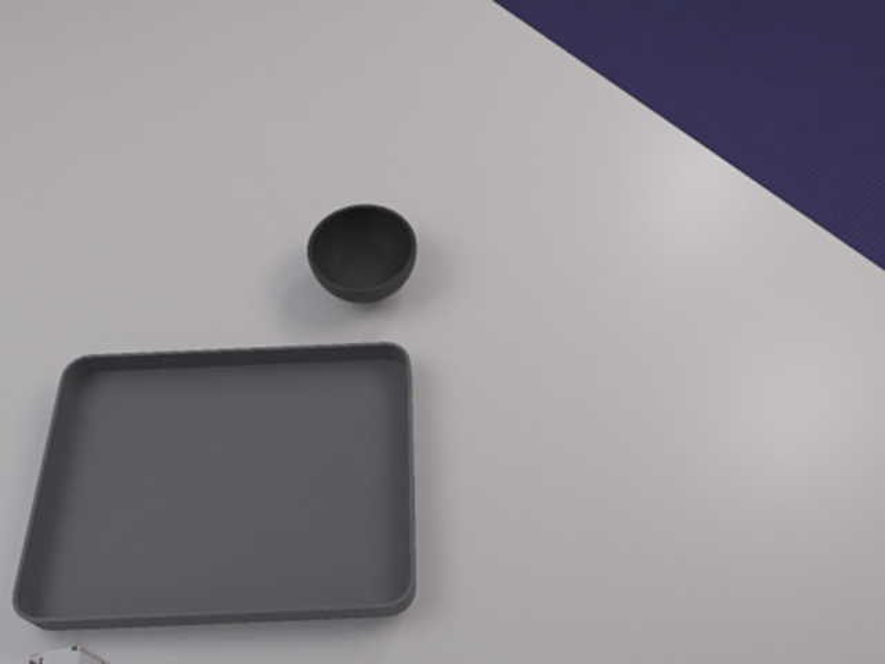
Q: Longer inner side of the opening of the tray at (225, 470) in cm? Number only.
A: 28
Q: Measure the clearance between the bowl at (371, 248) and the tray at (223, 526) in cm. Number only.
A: 4
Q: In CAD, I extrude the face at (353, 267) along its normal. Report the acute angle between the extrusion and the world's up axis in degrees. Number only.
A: 0
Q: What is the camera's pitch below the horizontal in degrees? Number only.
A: 58
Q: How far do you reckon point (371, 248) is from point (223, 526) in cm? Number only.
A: 28
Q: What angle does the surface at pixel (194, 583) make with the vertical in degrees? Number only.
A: 90
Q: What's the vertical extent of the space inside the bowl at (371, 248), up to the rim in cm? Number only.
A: 4
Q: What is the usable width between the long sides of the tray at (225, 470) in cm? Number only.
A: 21
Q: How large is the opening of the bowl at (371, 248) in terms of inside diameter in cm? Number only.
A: 9
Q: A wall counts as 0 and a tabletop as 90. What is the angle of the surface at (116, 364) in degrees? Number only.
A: 2
